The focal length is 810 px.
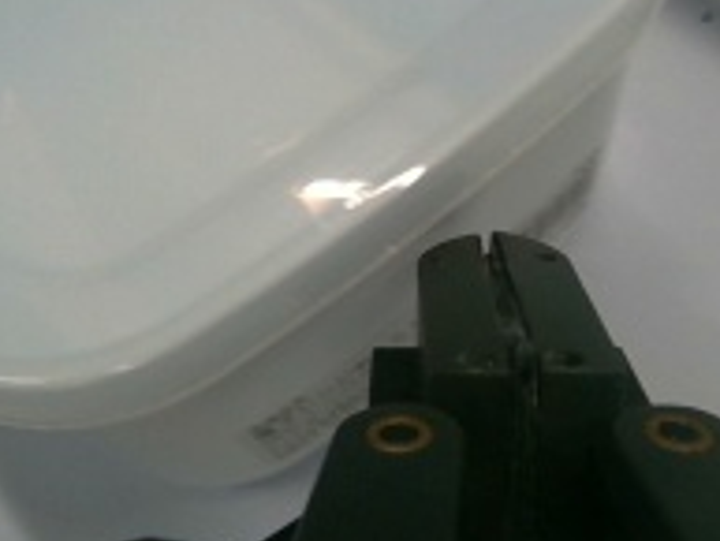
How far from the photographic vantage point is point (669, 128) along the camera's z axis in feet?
0.52

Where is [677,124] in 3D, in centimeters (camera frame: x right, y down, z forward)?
(6.4, -2.9, 15.9)

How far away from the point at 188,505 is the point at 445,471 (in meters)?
0.09

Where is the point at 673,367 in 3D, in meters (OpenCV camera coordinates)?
(0.055, 0.017, 0.138)

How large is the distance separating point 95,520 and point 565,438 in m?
0.10

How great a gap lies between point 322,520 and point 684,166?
0.12 meters

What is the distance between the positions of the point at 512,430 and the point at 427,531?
20mm

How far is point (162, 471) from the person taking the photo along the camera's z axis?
0.14 metres

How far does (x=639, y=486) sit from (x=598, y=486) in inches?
0.42

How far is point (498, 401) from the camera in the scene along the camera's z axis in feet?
0.25

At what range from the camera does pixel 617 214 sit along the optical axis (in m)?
0.15

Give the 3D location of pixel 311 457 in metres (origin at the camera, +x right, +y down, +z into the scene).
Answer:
(-0.008, 0.031, 0.135)

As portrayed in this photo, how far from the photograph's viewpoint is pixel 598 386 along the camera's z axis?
7.5cm

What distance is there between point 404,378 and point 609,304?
7.2 cm

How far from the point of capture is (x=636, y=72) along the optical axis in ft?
0.55

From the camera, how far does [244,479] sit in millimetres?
133

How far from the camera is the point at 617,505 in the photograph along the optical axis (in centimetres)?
6.7

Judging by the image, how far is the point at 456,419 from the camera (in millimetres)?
78
